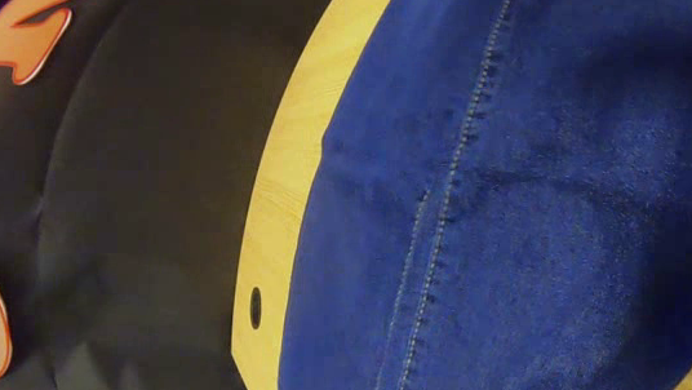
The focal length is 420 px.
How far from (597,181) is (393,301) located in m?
0.14

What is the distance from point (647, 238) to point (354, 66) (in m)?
0.37

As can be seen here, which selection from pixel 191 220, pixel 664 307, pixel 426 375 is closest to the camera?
pixel 664 307

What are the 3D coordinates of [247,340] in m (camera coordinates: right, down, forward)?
(-0.161, 0.229, 0.580)

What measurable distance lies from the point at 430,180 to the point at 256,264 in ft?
1.34

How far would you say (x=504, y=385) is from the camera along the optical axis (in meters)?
0.14

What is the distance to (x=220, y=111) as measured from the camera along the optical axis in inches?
24.61

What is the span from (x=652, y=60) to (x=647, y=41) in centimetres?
1.1

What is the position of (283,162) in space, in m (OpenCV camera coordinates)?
(-0.086, -0.052, 0.555)

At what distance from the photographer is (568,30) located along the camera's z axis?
16.7 centimetres

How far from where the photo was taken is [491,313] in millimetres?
160

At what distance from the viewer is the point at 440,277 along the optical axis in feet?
0.64

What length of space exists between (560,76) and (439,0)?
0.540 ft

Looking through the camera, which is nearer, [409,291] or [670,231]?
[670,231]

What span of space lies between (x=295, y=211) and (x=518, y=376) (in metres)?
0.35

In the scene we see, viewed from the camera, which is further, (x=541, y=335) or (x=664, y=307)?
(x=541, y=335)

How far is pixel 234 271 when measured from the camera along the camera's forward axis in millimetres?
684

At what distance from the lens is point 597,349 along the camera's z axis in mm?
110

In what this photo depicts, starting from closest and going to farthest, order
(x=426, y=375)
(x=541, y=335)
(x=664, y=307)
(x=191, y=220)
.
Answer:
(x=664, y=307) → (x=541, y=335) → (x=426, y=375) → (x=191, y=220)

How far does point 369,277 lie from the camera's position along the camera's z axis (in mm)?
266

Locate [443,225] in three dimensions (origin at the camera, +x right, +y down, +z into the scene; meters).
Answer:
(0.049, 0.017, 0.205)

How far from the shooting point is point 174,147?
0.59 meters

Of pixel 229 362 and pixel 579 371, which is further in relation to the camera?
pixel 229 362
